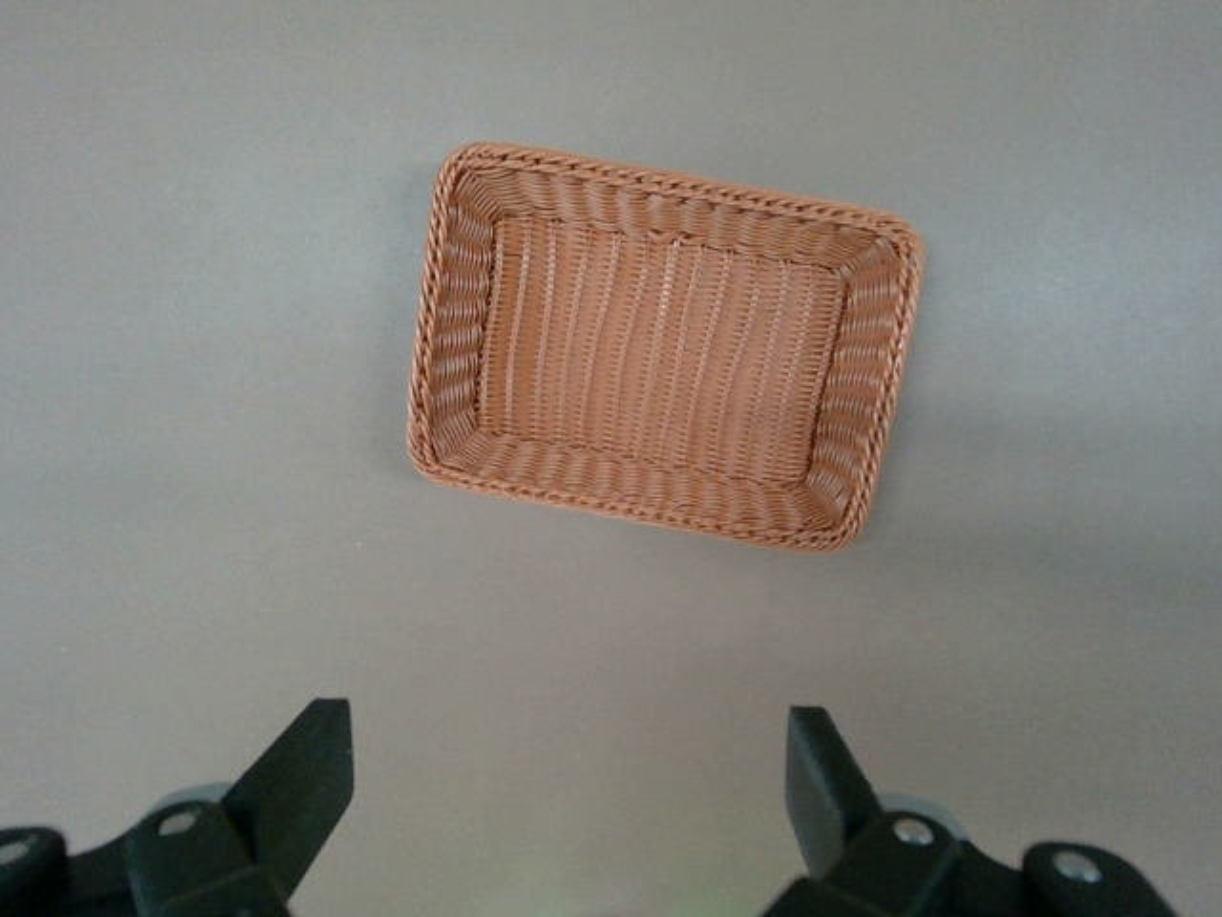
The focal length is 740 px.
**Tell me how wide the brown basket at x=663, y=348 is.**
approx. 0.244 metres

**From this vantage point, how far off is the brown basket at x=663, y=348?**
approx. 0.583 metres

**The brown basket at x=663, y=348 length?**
approx. 0.342 metres

